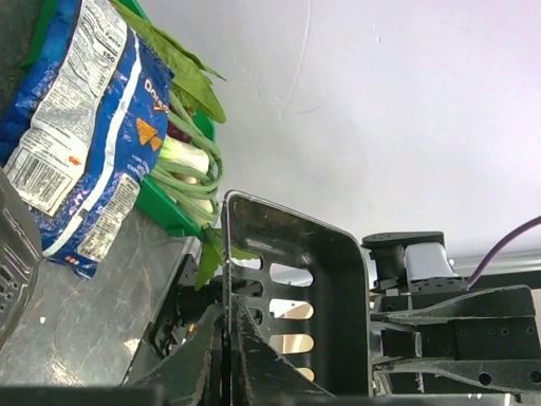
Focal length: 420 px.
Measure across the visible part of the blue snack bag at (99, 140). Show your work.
Real size ≈ 16.2 cm
Endpoints: (14, 100), (153, 166)
Size in pixels = √((153 − 14)² + (166 − 100)²) = 154 px
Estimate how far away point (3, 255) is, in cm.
29.5
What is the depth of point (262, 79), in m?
0.721
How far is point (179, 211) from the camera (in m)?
0.599
